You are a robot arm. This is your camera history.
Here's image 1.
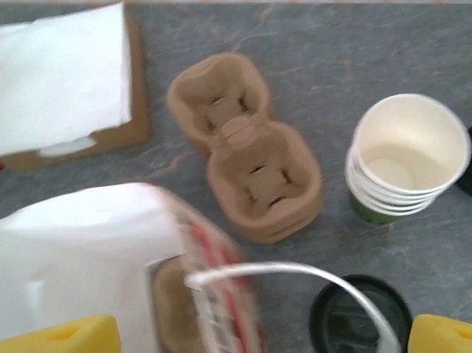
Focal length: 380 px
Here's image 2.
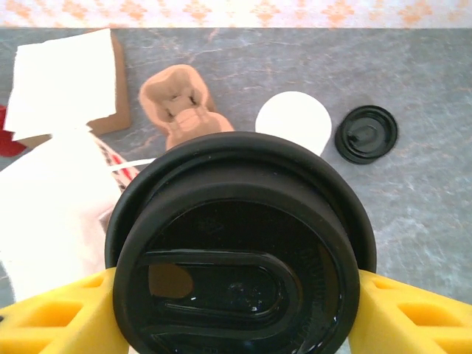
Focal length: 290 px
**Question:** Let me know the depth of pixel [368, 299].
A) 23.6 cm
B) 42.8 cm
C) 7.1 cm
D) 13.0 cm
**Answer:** C) 7.1 cm

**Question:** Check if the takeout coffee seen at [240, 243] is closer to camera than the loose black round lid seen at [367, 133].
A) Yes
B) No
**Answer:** A) Yes

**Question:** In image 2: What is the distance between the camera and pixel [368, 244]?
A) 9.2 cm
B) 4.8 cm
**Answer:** A) 9.2 cm

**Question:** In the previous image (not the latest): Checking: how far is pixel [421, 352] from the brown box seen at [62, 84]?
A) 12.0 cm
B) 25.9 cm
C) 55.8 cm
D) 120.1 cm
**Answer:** C) 55.8 cm

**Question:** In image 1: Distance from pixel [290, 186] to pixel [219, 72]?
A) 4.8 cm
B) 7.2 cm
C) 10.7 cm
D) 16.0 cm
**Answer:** D) 16.0 cm

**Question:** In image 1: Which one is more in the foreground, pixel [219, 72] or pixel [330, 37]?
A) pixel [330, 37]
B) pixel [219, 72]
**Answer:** B) pixel [219, 72]

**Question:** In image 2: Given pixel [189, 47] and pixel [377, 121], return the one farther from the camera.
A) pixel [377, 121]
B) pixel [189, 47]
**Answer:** B) pixel [189, 47]

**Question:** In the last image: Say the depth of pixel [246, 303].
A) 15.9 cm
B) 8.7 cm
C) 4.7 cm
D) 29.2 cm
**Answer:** B) 8.7 cm

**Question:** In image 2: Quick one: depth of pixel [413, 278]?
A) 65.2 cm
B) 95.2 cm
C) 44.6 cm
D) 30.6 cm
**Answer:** C) 44.6 cm

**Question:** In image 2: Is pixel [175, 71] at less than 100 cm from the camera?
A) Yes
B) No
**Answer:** A) Yes

